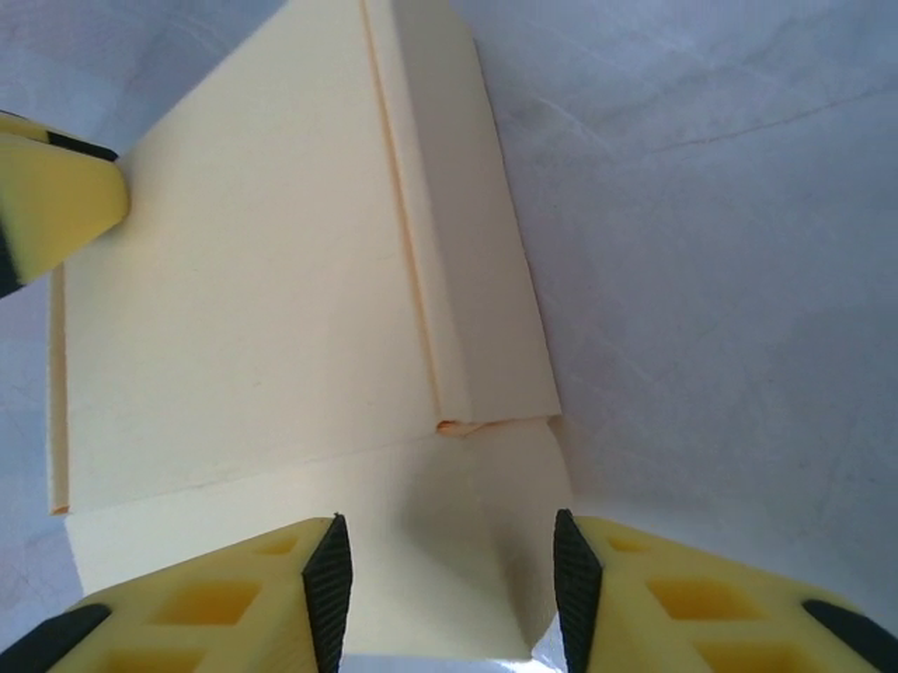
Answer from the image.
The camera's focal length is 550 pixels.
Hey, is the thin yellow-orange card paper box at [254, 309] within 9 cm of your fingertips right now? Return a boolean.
true
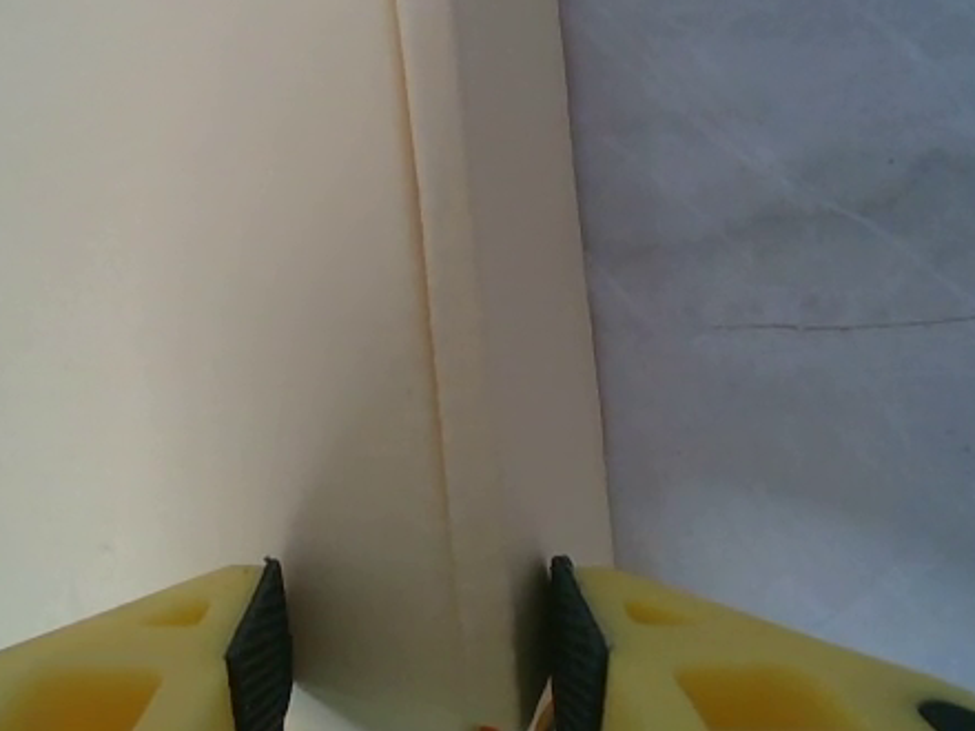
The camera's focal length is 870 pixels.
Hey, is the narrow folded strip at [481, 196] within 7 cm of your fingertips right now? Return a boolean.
true
